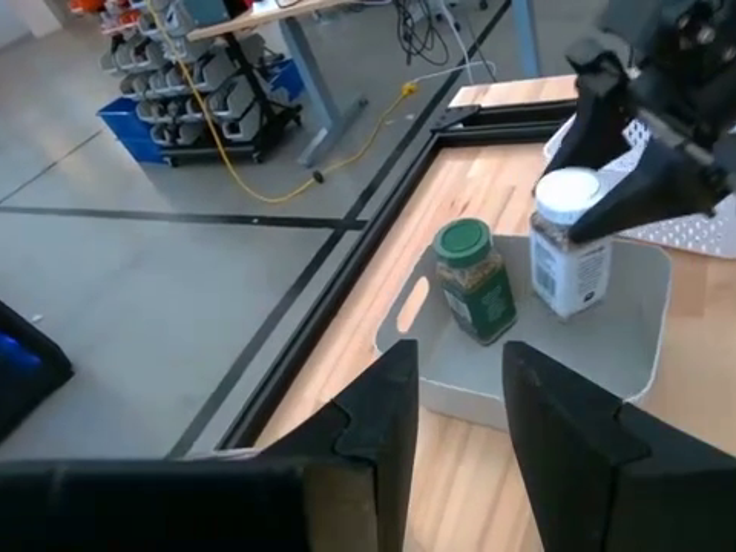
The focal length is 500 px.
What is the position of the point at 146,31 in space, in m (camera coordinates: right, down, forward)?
(-1.127, -1.255, 2.666)

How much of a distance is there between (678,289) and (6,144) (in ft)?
19.77

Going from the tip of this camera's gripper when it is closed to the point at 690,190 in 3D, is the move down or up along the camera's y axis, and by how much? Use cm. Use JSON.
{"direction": "up", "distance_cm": 6.6}

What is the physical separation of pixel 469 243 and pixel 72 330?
2.55 metres

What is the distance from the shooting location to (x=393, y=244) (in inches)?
23.17

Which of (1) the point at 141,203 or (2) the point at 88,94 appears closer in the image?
(1) the point at 141,203

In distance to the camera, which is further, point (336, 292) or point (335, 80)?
point (335, 80)

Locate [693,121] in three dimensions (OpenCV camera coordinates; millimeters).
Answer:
(178, -84, 253)

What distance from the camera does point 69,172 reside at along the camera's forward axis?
4.15 metres

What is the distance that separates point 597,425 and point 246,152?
318.1 centimetres

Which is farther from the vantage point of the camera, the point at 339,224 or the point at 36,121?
the point at 36,121

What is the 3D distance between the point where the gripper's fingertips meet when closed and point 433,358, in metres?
0.34

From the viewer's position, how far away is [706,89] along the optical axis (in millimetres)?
243

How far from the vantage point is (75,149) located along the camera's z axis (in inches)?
175.45

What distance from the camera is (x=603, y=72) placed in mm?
308

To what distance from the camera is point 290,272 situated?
215.0 cm

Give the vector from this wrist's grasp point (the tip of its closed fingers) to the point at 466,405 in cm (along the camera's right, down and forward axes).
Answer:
(5.2, 7.6, 25.2)

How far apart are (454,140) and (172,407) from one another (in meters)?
1.54

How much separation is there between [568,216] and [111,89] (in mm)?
5944

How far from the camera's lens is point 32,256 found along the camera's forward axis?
3221 millimetres

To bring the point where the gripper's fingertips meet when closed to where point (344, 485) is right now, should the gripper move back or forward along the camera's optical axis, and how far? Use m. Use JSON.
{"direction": "back", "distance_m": 0.060}

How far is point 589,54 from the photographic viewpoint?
31.2 cm

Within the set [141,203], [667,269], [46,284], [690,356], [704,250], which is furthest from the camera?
[141,203]

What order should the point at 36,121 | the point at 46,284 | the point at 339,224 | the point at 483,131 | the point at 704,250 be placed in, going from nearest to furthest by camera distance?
the point at 704,250, the point at 483,131, the point at 339,224, the point at 46,284, the point at 36,121

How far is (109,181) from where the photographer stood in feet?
12.17

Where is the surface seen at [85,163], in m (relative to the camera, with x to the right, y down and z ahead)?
(-2.235, -0.896, 4.178)

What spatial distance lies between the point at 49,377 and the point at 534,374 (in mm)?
2499
